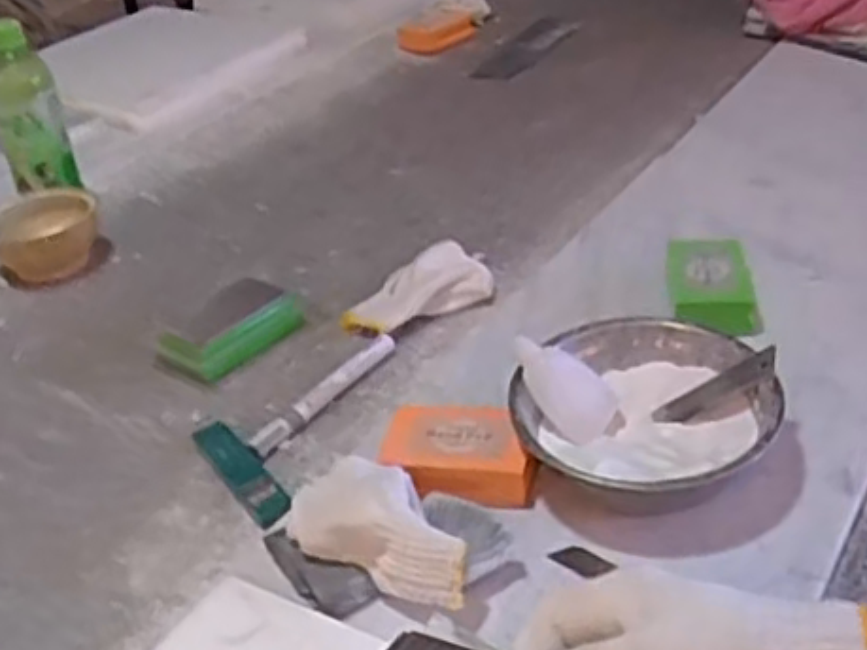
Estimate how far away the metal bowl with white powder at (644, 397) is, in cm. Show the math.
Edges: (507, 407), (784, 407)
Real size: about 17.3 cm
Apparent size = 784 - 507 = 277 px
Focal length: about 1050 px
Depth = focal length * real size / apparent size = 1050 * 17.3 / 277 = 65.6 cm
